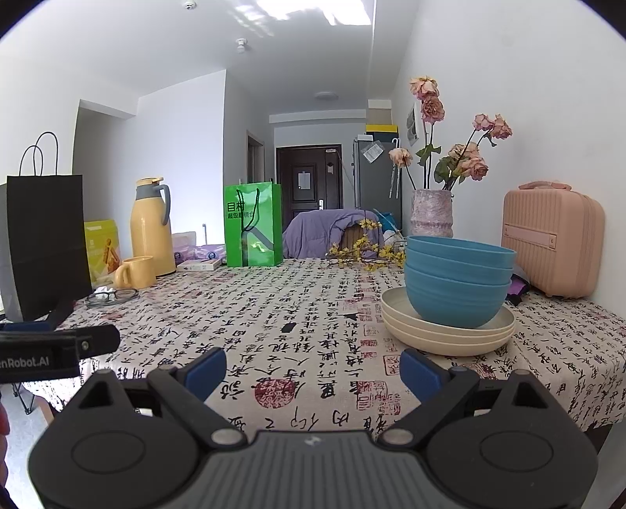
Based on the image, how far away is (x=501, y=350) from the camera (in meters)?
0.306

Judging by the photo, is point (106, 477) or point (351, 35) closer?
point (106, 477)

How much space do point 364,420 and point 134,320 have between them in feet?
1.413

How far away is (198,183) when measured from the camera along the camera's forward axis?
294.6 centimetres

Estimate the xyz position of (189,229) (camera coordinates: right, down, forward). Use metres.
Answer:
(-1.421, -0.612, 3.078)

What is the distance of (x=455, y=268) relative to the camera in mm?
283

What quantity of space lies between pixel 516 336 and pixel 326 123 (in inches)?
203.42

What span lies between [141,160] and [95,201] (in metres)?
1.006

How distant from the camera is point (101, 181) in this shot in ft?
10.000

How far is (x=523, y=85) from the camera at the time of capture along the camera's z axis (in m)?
0.591

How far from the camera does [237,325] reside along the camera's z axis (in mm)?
429

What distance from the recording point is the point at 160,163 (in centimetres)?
292.4

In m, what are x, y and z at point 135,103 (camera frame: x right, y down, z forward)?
(-2.347, -2.356, 2.735)

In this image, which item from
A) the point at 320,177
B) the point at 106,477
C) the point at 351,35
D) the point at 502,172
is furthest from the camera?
the point at 320,177

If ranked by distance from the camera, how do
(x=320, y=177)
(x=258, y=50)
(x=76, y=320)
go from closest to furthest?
1. (x=76, y=320)
2. (x=258, y=50)
3. (x=320, y=177)

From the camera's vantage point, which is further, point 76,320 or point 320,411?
point 76,320

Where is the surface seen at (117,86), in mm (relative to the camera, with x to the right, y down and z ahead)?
(-2397, -2397, 2326)

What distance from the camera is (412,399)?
0.245 meters

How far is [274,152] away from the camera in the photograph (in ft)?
15.956

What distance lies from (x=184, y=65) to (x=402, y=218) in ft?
10.015

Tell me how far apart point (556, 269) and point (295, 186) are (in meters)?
4.955

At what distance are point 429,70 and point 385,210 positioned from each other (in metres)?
1.843

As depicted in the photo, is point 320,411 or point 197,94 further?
point 197,94
